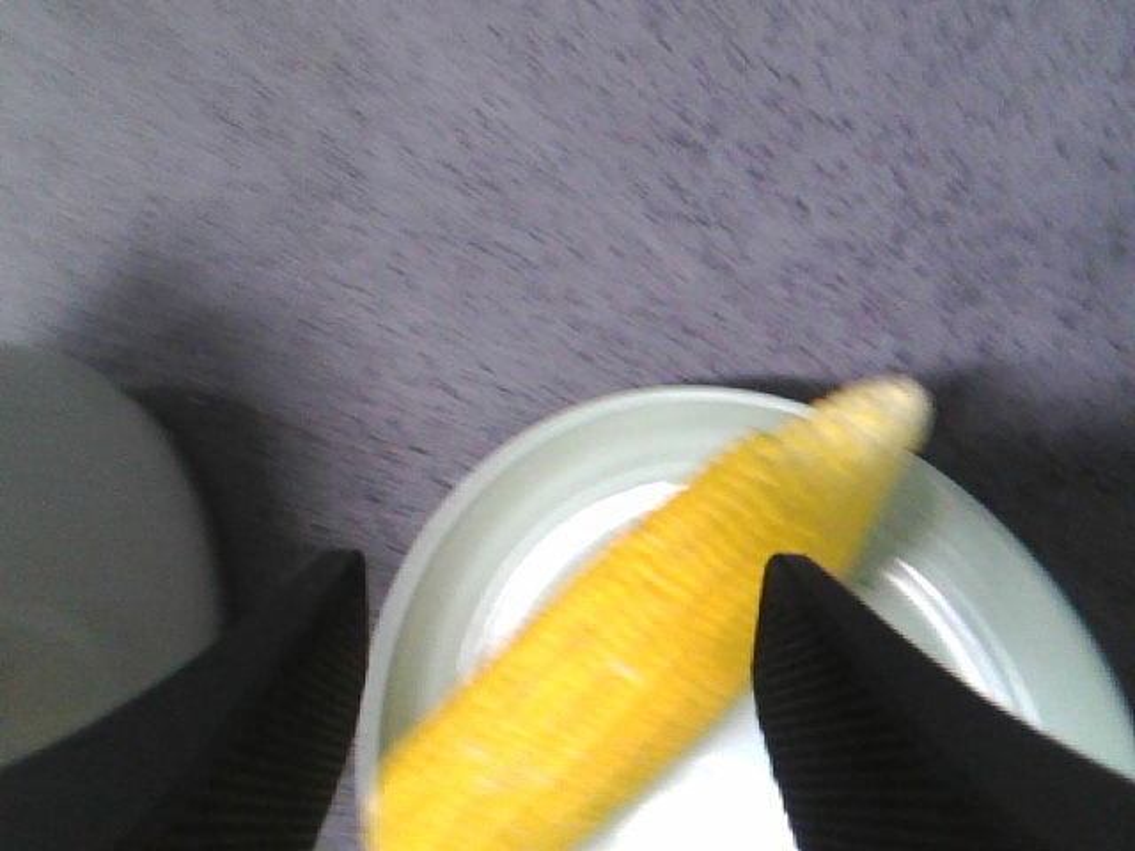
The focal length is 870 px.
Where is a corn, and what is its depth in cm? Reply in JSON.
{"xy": [635, 656], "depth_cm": 20.9}
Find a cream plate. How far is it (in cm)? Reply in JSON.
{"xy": [944, 571], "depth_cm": 20.5}
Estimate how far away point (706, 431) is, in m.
0.239
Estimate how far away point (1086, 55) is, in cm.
23.3
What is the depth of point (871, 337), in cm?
24.1
